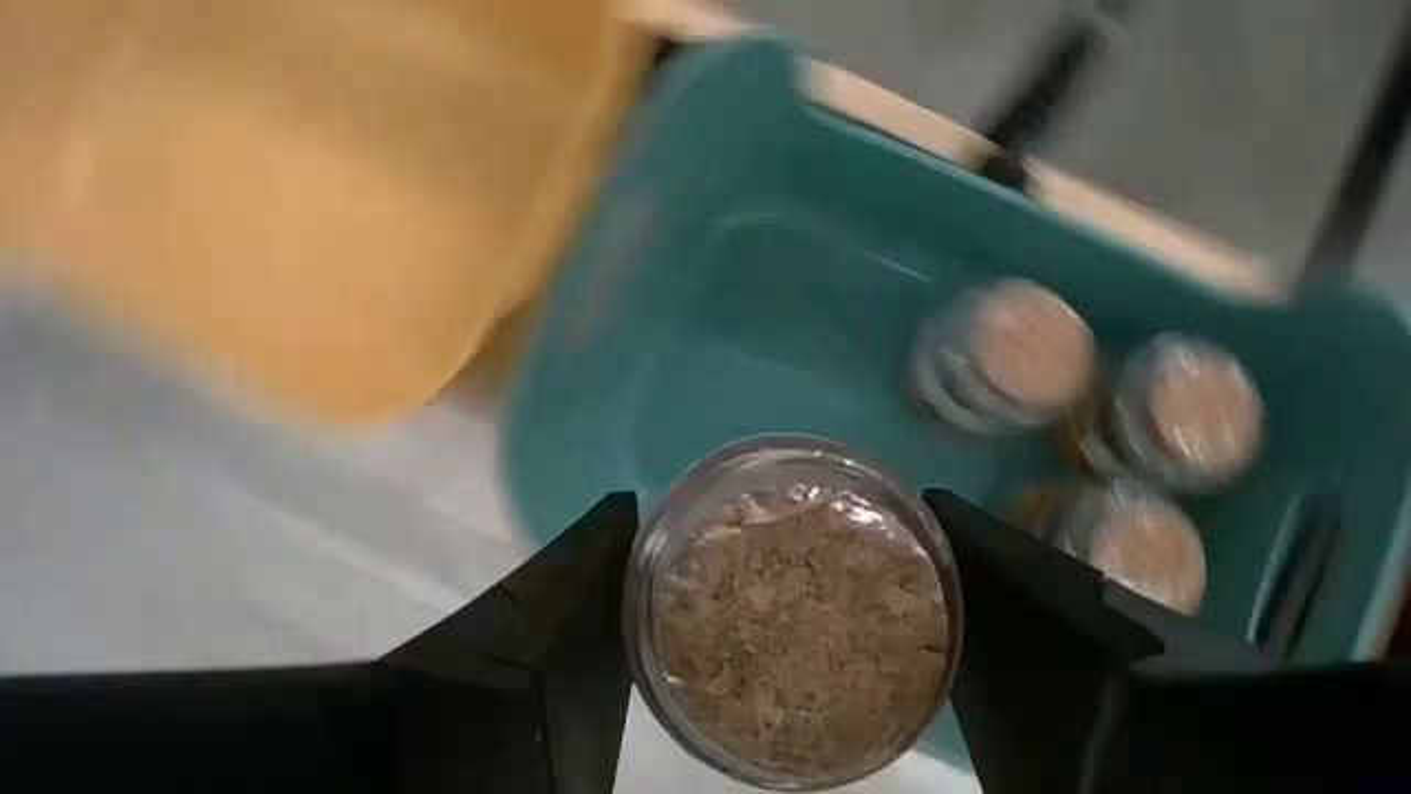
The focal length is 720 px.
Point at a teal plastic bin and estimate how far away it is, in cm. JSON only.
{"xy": [781, 234], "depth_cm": 25.6}
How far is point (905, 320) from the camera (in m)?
0.25
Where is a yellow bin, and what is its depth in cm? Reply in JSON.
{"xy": [300, 166], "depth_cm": 25.4}
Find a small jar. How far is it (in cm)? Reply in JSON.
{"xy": [1002, 351], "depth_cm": 19.4}
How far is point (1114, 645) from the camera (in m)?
0.06
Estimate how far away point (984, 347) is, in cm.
19.6
